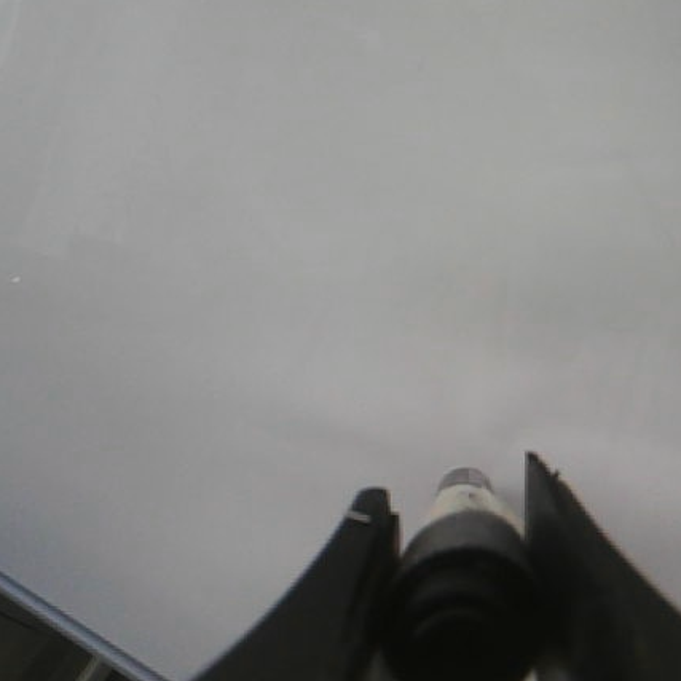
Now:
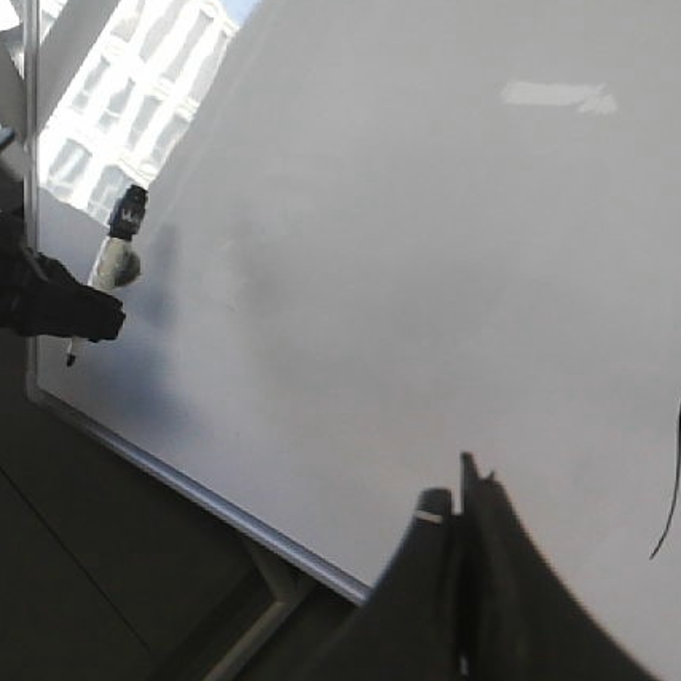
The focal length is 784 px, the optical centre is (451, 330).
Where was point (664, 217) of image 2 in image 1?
[450, 258]
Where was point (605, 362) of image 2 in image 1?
[398, 462]
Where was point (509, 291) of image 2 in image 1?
[255, 349]
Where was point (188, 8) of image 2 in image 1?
out of view
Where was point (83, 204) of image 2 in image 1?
out of view
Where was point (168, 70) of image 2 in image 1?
out of view
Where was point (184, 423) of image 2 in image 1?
out of view
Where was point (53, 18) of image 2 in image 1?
out of view
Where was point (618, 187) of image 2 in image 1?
[376, 205]
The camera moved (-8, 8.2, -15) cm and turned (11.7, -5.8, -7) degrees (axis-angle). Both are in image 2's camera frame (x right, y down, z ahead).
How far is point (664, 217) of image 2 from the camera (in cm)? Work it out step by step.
Match in image 1: (450, 258)
Lens distortion: small
Corrected for the turn = (450, 258) rotated by (-11.7, 5.8, 7) degrees = (529, 424)
Parallax in y = 424 - 217 = 207 px
Pixels from centre = 424 - 330 = 94 px
Depth = (focal length × move down - pixels from centre × move ahead) / parallax = (784 × 8.2 - 94 × (-15)) / 207 = (6428.8 - (-1410)) / 207 = 7838.8 / 207 = 37.9 cm
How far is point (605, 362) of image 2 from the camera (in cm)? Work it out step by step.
Match in image 1: (398, 462)
Lens distortion: small
Corrected for the turn = (398, 462) rotated by (-11.7, 5.8, 7) degrees = (450, 631)
Parallax in y = 631 - 362 = 269 px
Pixels from centre = 631 - 330 = 301 px
Depth = (focal length × move down - pixels from centre × move ahead) / parallax = (784 × 8.2 - 301 × (-15)) / 269 = (6428.8 - (-4515)) / 269 = 10943.8 / 269 = 40.7 cm
